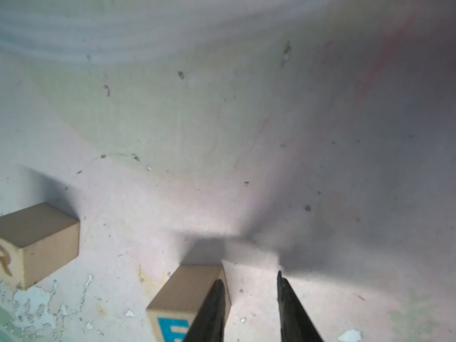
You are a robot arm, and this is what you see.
the wooden block located at (x=28, y=240) forward offset from the gripper tips along the tool axis - 1.4cm.
the wooden block located at (x=28, y=240) horizontal side vs hand - Left.
